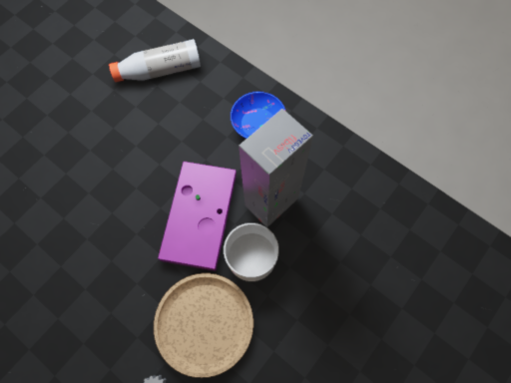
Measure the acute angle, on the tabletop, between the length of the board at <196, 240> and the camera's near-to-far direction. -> Approx. 12°.
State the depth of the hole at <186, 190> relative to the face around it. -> Approx. 10mm.
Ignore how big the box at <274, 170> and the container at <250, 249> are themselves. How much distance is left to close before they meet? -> Approx. 13mm.
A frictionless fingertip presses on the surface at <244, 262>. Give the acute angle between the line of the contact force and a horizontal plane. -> Approx. 90°.
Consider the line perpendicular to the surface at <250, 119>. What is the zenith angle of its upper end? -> Approx. 0°.
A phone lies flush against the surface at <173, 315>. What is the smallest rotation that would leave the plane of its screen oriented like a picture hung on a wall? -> Approx. 89°.
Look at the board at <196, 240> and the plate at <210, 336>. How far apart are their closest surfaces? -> Approx. 7mm.
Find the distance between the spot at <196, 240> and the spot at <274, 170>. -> Approx. 217mm.
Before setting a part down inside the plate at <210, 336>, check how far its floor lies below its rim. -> Approx. 10mm.
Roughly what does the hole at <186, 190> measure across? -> Approx. 18mm.
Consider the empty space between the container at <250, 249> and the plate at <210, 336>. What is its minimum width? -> Approx. 11mm.
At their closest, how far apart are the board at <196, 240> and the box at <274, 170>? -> Approx. 23mm.
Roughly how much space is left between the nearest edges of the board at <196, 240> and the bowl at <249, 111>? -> Approx. 52mm.
